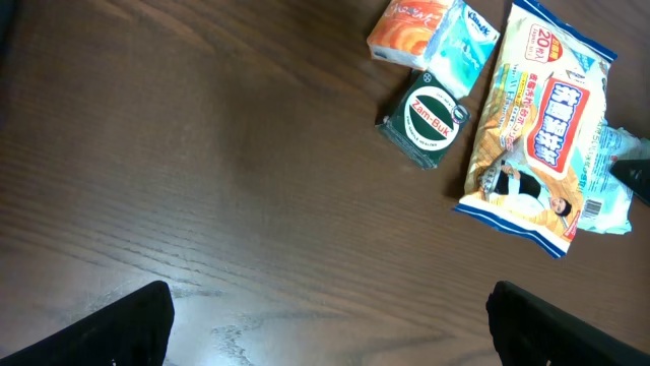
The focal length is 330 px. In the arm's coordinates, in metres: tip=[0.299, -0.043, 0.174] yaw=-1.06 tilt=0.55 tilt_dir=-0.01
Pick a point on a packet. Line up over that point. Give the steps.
Packet: at (540, 125)
Where the gripper would land: (260, 228)
Gap right in the picture ≈ 0.244 m
Gap up in the picture ≈ 0.091 m
Picture right, in the arm's axes = (cos(yaw), sin(yaw)) = (cos(-1.06), sin(-1.06)) = (0.489, -0.872)
Picture up, in the arm's axes = (-sin(yaw), cos(yaw)) = (0.872, 0.489)
Move = gap right · picture right + gap up · picture up = 0.244 · (0.489, -0.872) + 0.091 · (0.872, 0.489) = (0.199, -0.168) m
New position = tip + move = (0.299, -0.043) + (0.199, -0.168) = (0.498, -0.211) m
Distance to move = √(0.199² + (-0.168)²) = 0.260 m
Lined up before moving (within 0.02 m)? 0.260 ≥ 0.02, so no
